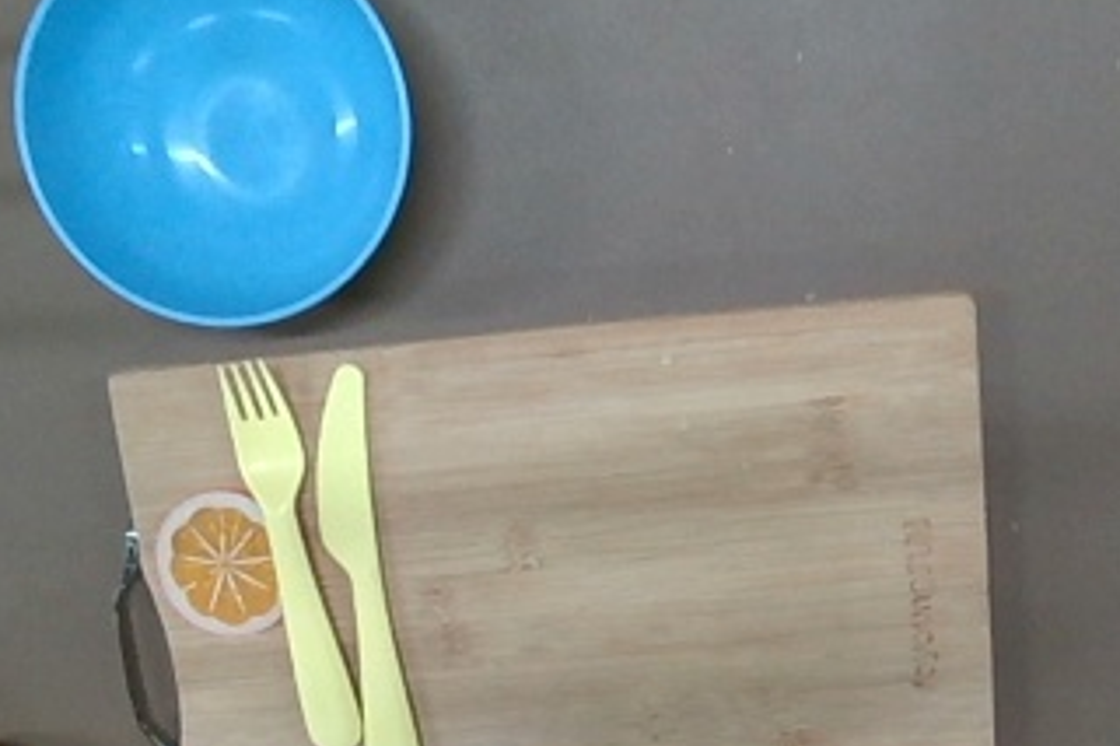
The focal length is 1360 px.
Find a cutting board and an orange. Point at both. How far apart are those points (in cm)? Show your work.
Cutting board: pixel (684, 544), depth ≈ 52.4 cm
Orange: pixel (218, 572), depth ≈ 53.0 cm
Difference in the image plane ≈ 18.2 cm
Depth difference = 53.0 - 52.4 = 0.6 cm
Distance = √(difference in the image plane² + depth difference²) = √(18.2² + 0.6²) = 18.2 cm
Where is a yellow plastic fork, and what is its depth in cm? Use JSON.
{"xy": [274, 464], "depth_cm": 51.7}
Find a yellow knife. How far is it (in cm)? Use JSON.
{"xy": [344, 450], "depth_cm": 51.8}
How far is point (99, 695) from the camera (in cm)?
56.1
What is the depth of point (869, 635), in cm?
53.1
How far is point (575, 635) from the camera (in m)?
0.535
